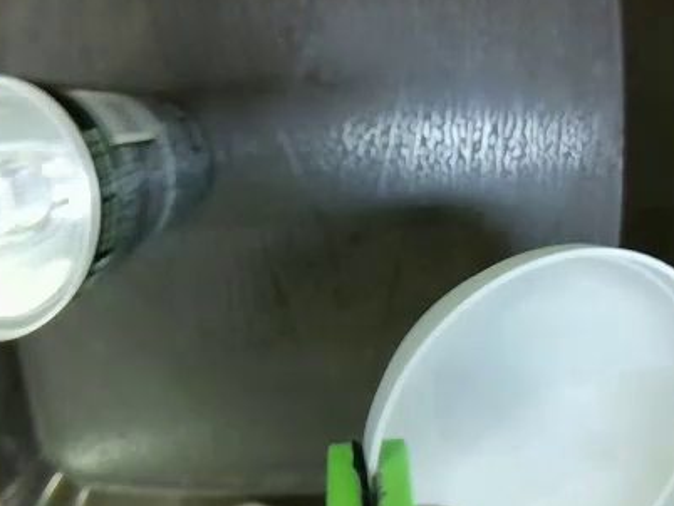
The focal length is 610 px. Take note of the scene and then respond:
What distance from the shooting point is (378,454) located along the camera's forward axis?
13.7cm

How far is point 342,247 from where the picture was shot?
0.231 m

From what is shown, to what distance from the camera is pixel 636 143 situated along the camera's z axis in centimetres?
22.9

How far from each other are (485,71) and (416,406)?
0.128m

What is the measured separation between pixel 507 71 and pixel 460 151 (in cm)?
3.7

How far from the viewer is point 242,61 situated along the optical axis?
0.210m

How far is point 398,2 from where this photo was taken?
21.0 cm

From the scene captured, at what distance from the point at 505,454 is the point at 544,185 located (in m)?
0.110

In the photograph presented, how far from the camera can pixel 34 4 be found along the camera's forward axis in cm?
19.4

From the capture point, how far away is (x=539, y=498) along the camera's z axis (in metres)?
0.182

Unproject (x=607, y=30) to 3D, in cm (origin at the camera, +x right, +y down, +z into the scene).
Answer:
(11.1, -9.1, 22.1)

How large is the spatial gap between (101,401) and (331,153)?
13.7 cm

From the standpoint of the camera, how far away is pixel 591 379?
0.568 ft

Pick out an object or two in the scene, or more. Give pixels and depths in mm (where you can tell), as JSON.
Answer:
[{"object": "can", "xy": [22, 216]}, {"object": "tray", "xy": [451, 82], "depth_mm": 220}]

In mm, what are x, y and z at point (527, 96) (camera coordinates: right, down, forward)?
(74, -61, 224)
